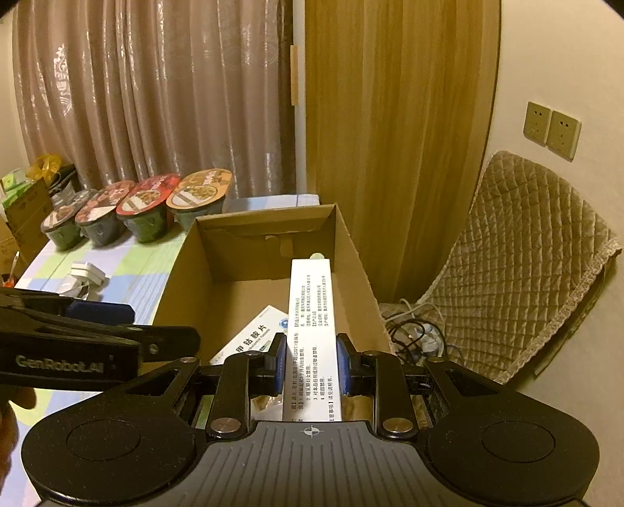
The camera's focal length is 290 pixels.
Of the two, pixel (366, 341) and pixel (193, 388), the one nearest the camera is pixel (193, 388).
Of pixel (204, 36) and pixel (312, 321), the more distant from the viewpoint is pixel (204, 36).
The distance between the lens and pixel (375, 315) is 10 inches.
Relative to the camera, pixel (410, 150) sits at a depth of 27 inches.
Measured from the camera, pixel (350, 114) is 25 inches away.
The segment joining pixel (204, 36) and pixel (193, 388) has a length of 62 inches.
